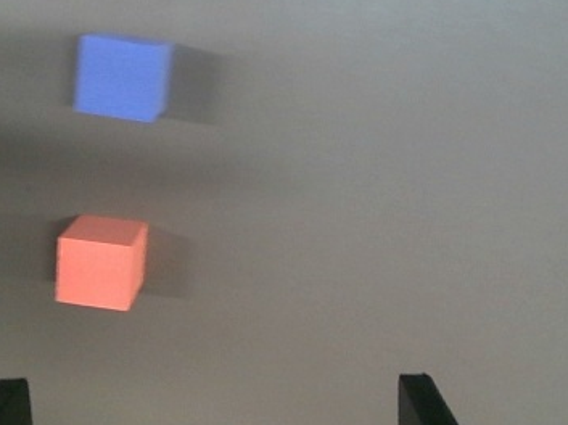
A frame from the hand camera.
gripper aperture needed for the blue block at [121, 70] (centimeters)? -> 7.1
